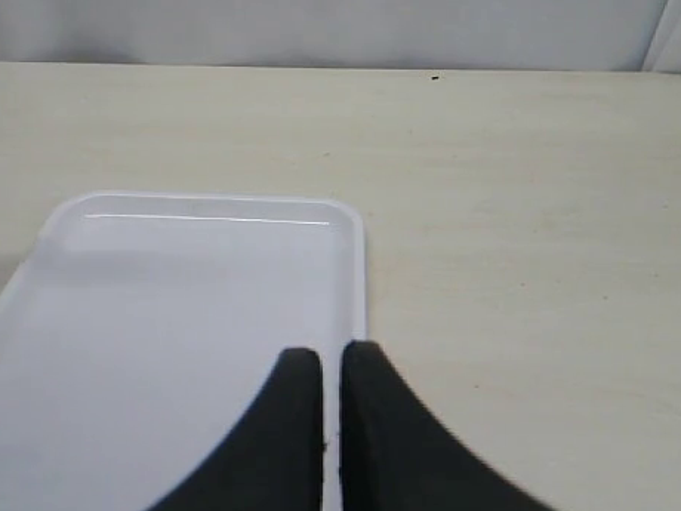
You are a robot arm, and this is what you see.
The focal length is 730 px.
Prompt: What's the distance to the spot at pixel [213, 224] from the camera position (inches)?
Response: Approx. 18 inches.

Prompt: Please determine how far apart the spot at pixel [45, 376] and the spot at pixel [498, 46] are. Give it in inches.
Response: Approx. 19 inches.

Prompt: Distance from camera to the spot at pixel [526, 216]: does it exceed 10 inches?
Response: Yes.

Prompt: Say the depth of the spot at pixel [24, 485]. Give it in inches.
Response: Approx. 12 inches.

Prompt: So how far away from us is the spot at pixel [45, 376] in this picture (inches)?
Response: Approx. 14 inches.

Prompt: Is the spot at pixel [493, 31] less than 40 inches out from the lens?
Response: Yes.

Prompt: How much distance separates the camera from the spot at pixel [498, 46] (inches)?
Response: Approx. 26 inches.

